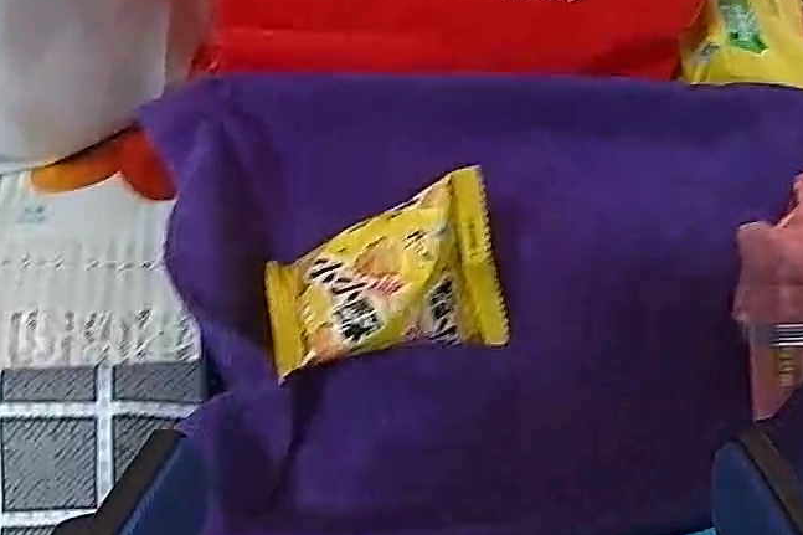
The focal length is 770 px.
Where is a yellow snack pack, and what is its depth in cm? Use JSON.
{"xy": [412, 269], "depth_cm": 25.2}
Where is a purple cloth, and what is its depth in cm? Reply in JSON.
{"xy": [412, 472], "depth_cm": 25.3}
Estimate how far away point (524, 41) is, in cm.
34.2
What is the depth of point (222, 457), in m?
0.212
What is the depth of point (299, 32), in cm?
32.4
